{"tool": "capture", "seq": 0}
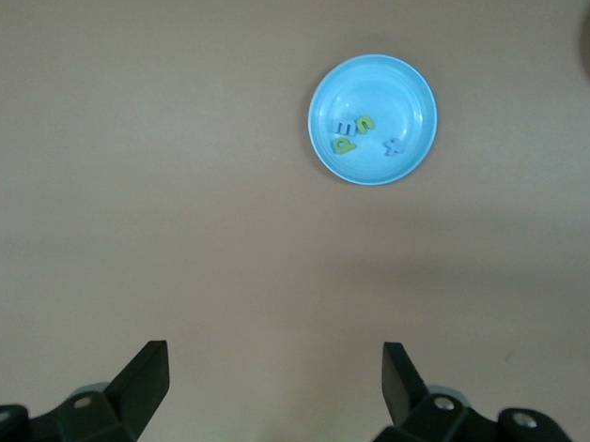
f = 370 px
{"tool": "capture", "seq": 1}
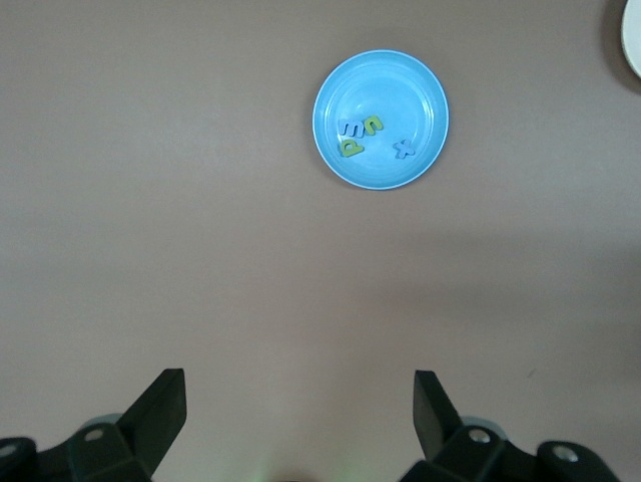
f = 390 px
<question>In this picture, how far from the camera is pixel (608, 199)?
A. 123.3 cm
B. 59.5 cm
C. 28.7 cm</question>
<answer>B. 59.5 cm</answer>
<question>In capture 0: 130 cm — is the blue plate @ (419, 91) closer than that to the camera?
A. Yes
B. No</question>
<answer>A. Yes</answer>
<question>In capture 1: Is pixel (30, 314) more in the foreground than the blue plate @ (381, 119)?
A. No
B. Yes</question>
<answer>A. No</answer>
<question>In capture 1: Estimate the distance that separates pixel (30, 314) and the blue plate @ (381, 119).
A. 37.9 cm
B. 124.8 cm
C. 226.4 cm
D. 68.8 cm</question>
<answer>D. 68.8 cm</answer>
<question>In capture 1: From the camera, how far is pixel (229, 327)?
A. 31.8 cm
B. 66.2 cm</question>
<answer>B. 66.2 cm</answer>
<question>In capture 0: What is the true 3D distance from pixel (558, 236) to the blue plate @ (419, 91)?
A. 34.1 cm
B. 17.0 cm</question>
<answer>A. 34.1 cm</answer>
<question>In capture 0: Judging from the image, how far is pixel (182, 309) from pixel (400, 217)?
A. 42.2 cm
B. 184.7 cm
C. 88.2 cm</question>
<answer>A. 42.2 cm</answer>
